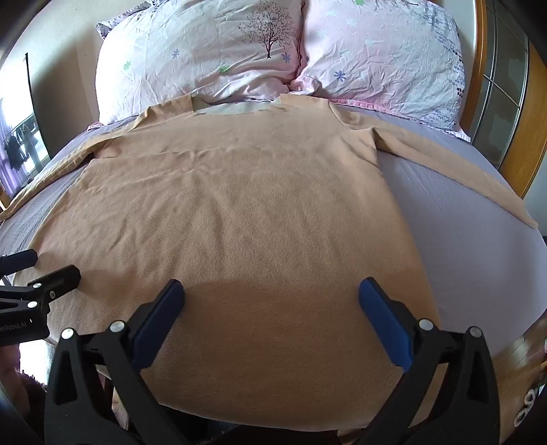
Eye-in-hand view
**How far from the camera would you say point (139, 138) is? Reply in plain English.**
Looking through the camera, point (139, 138) is about 264mm away.

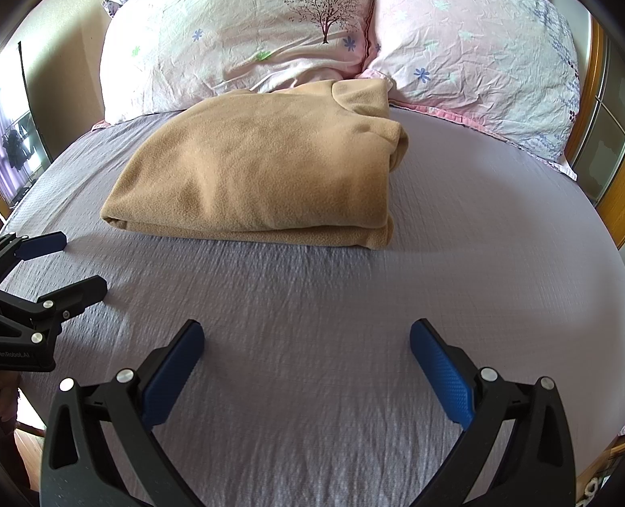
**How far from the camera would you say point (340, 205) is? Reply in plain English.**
Looking through the camera, point (340, 205) is about 105mm away.

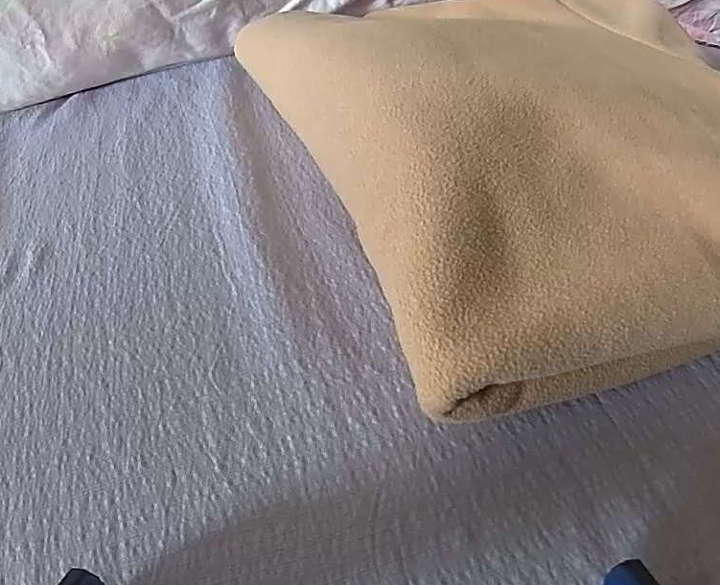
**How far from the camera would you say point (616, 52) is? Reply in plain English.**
Looking through the camera, point (616, 52) is about 207mm away.

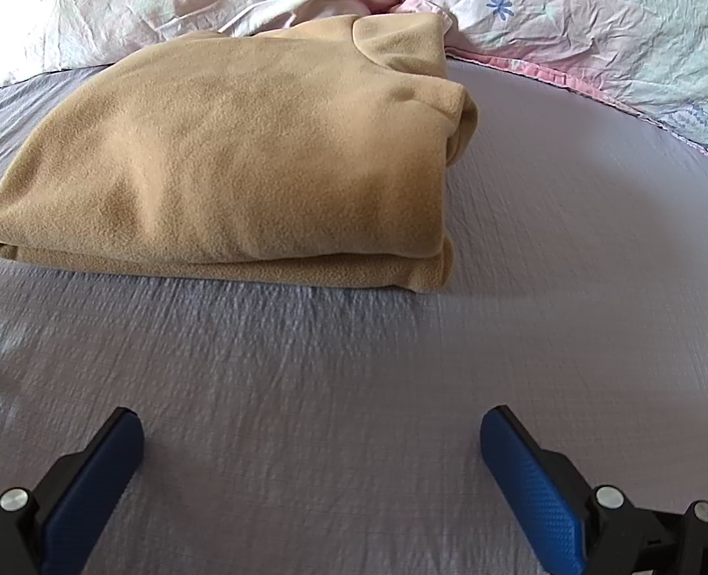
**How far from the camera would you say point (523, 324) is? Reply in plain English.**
Looking through the camera, point (523, 324) is about 135mm away.

